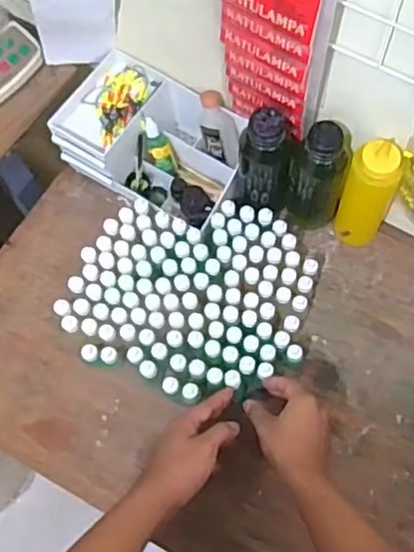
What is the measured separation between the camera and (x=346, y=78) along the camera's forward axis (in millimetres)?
817

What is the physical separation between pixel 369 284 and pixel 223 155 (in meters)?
0.255

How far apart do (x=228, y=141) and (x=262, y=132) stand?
0.120 meters

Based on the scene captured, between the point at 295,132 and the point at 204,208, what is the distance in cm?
16.3

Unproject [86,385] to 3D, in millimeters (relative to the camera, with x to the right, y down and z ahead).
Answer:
(-144, 133, 770)

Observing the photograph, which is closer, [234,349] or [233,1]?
[233,1]

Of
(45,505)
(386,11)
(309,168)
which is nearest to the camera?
(386,11)

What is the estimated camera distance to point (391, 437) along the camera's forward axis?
28.52 inches

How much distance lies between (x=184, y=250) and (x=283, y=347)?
0.175 metres

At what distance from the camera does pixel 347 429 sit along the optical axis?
0.730m

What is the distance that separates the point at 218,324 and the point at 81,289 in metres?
0.173

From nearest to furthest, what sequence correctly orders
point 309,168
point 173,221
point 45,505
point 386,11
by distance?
point 386,11 < point 309,168 < point 173,221 < point 45,505

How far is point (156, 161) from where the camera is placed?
0.825 metres

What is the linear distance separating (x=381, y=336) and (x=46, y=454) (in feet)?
1.421

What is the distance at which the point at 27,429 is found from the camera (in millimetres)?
754

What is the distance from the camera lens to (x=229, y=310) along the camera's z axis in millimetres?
750

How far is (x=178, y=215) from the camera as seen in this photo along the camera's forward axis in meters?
0.808

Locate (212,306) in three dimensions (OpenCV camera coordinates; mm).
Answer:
(9, 37, 753)

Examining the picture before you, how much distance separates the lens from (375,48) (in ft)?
1.846

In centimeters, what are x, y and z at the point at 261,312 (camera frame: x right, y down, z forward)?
(6.9, 4.4, 74.7)

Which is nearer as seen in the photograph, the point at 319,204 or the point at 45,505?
the point at 319,204

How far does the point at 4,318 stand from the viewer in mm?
802
